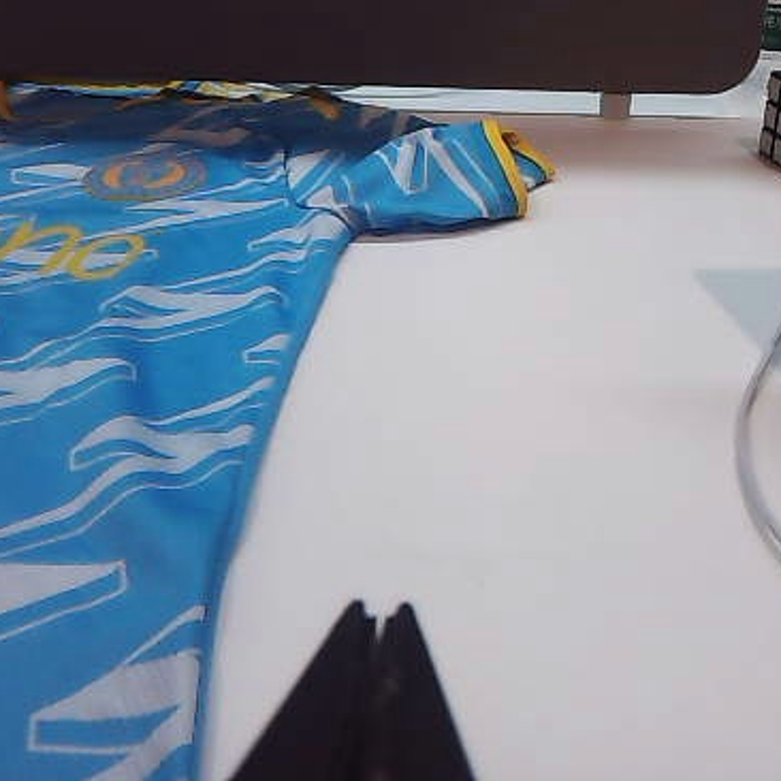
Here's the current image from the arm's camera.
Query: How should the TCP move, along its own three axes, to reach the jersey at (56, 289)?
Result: Left by 210 mm, down by 182 mm, forward by 342 mm.
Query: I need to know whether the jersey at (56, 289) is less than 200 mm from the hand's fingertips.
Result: No.
